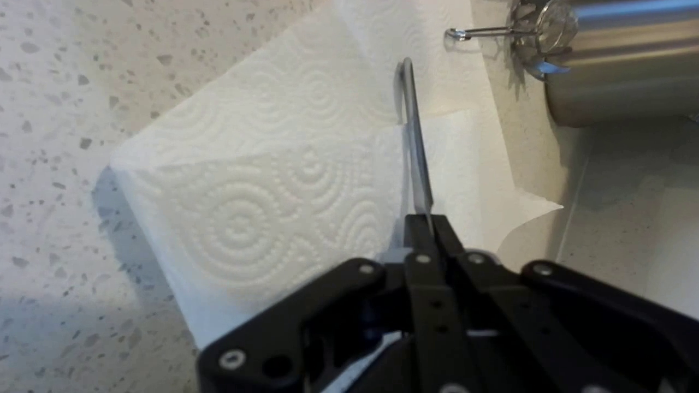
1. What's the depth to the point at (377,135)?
Around 22.4cm
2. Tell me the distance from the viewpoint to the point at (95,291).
Around 13.6cm
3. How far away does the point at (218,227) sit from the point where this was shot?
Around 16.0cm
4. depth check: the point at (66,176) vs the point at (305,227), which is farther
The point at (305,227)
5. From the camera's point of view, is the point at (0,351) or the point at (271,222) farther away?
The point at (271,222)
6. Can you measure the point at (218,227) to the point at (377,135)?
Around 10.4cm
